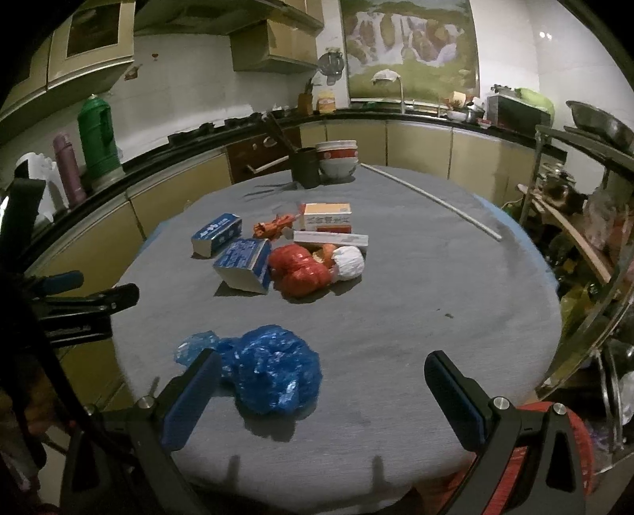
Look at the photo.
Depth to the white wad at pixel <349, 262>, please. Give it in centimetres. Number only. 28.3
Looking at this photo, what's the depth of point <470, 328> in centimetres? Number only. 22.0
Let me know the depth of point <406, 245>. Give it in centimetres. Number only. 33.6
Give me the range from the camera to the dark cup at pixel <305, 170>. Give it in centimetres. Number only. 57.2
If I'm looking through this camera, how far away is point <448, 365> in centimetres? Number only. 8.7
Taking depth into account, what's the distance between the dark cup at pixel <305, 170> and the white wad at pixel <349, 262> in centimetres? Number only. 39.1
What's the depth to point <239, 234> in centimetres? Number only. 40.9
